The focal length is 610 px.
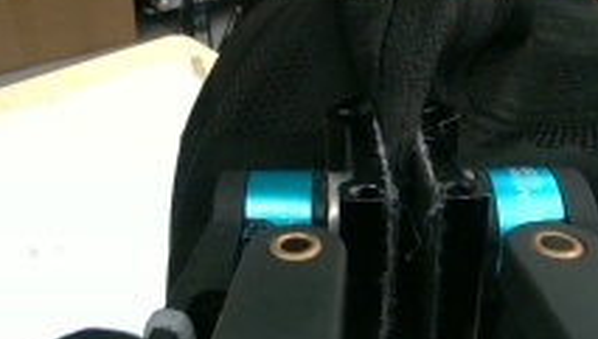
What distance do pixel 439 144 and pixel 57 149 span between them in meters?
0.49

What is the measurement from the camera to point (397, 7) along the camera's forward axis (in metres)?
0.10

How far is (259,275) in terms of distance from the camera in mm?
67

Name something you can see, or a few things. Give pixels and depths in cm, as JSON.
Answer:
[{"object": "cap", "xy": [515, 74], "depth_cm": 12.7}]

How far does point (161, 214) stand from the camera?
0.47 meters

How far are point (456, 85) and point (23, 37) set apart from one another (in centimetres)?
194.5

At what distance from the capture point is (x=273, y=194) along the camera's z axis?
0.282 ft

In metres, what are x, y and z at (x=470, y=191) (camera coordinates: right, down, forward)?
(0.022, 0.003, 0.079)

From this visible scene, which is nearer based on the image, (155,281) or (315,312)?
(315,312)

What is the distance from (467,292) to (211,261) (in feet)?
0.11

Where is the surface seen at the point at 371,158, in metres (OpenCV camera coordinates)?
(0.011, -0.002, 0.090)

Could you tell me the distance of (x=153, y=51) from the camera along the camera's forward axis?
2.337 ft

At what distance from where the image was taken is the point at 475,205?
7.8 cm

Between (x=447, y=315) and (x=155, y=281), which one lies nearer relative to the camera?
(x=447, y=315)

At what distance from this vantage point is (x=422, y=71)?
0.310 ft

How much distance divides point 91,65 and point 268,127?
0.61m

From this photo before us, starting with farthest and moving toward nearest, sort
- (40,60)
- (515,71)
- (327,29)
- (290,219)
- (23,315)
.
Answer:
(40,60), (23,315), (515,71), (327,29), (290,219)

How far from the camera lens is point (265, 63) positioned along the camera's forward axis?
10.5cm
